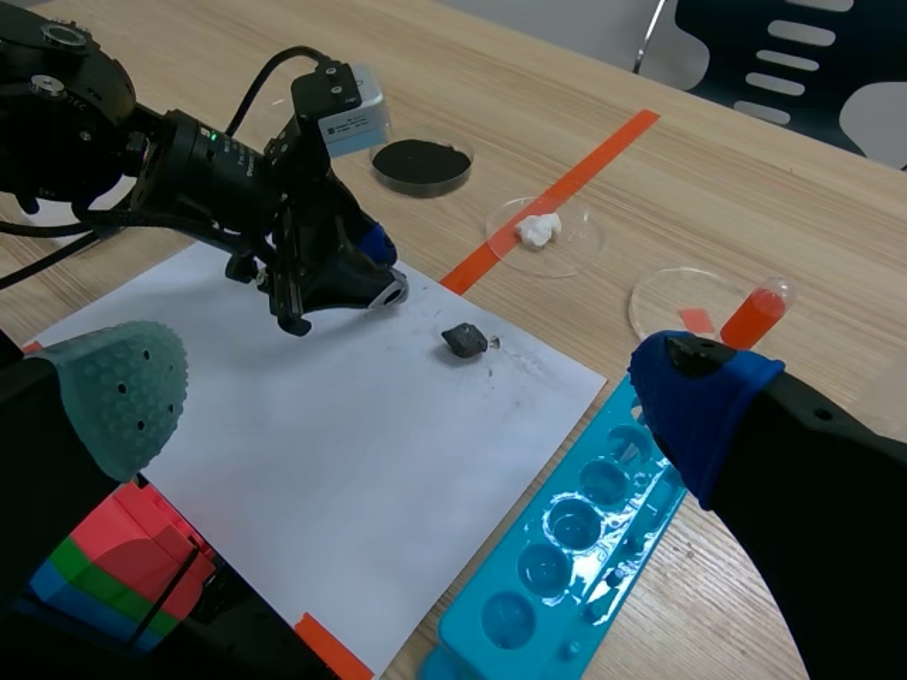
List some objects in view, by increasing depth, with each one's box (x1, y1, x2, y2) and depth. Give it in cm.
1. blue test tube rack: [419, 377, 686, 680], 23.1 cm
2. white paper sheet: [38, 245, 604, 676], 30.8 cm
3. red test tube: [720, 278, 795, 350], 32.6 cm
4. clear petri dish: [628, 268, 745, 340], 39.7 cm
5. white cotton ball: [516, 214, 561, 249], 41.9 cm
6. clear petri dish: [486, 197, 605, 278], 43.1 cm
7. petri dish with black powder: [370, 128, 473, 198], 48.0 cm
8. black chair: [676, 0, 907, 154], 87.0 cm

